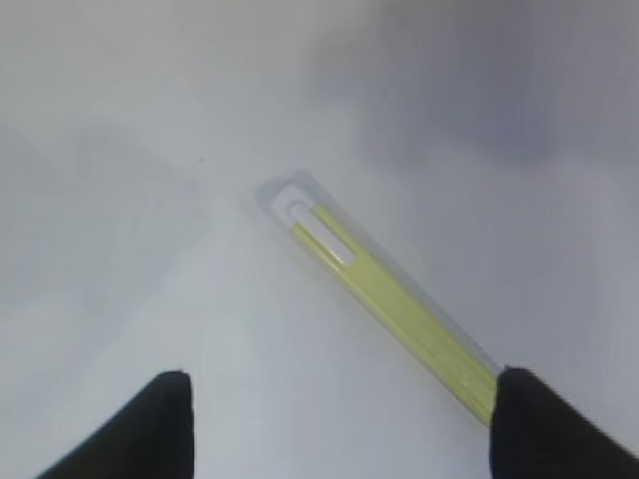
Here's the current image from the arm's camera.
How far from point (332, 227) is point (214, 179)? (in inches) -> 1.9in
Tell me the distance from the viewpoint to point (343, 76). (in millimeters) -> 254mm
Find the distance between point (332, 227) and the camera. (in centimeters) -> 24.9cm
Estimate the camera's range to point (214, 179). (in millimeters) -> 255mm
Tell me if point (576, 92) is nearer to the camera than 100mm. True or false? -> false
